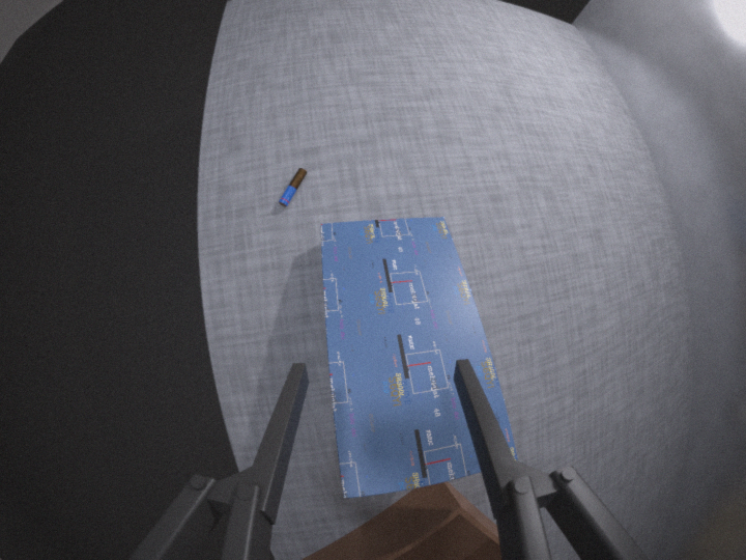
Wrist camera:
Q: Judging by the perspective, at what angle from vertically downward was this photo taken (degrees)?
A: 10
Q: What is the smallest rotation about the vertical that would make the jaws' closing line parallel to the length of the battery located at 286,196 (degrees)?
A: 64
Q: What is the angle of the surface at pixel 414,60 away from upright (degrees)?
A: 90
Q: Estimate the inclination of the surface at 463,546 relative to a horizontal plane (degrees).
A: 0
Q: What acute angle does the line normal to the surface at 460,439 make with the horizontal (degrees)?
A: 64
